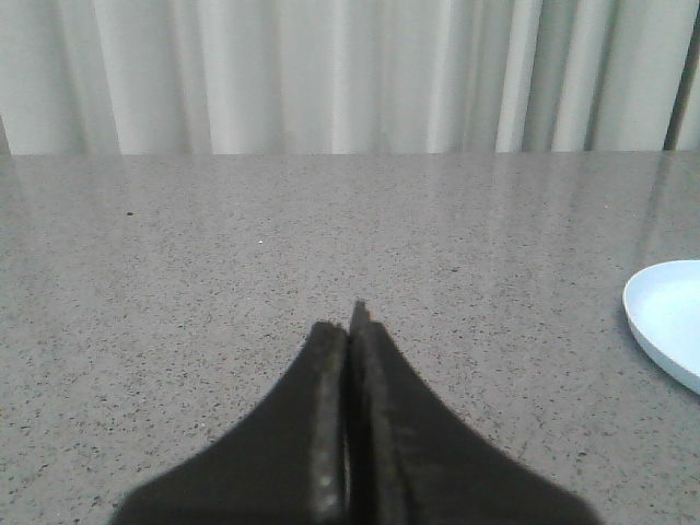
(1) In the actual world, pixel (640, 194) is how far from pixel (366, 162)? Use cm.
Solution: roughly 34.3 centimetres
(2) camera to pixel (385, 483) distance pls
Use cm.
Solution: roughly 7.2 centimetres
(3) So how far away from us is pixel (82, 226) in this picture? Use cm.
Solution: roughly 56.3 centimetres
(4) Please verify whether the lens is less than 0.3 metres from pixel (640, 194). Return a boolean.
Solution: false
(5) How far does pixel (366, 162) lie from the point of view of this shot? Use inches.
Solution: roughly 29.6 inches
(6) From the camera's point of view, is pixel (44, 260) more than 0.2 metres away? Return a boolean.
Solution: true
